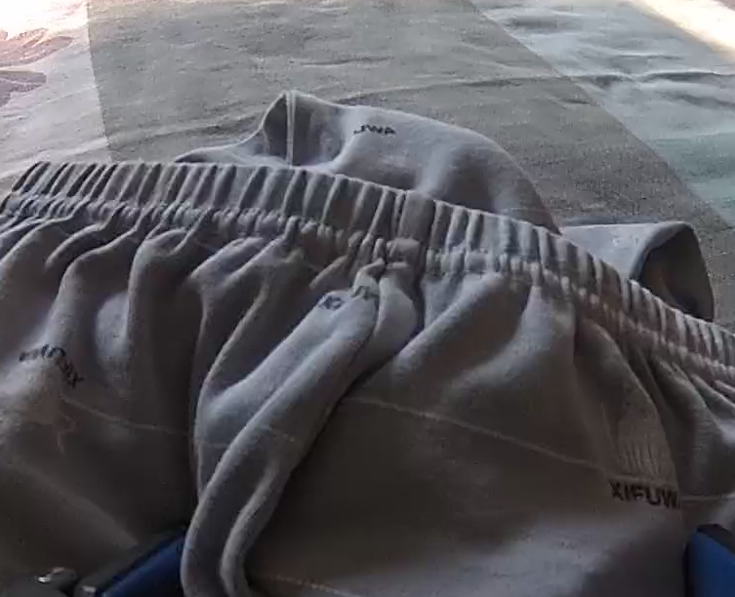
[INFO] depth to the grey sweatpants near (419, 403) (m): 0.13
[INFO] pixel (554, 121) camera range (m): 0.34
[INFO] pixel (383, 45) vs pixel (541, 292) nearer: pixel (541, 292)
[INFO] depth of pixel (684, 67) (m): 0.43
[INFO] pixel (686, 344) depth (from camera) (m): 0.16
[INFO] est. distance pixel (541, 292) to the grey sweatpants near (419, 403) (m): 0.04
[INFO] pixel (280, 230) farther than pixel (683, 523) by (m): 0.02
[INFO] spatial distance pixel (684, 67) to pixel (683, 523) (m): 0.39
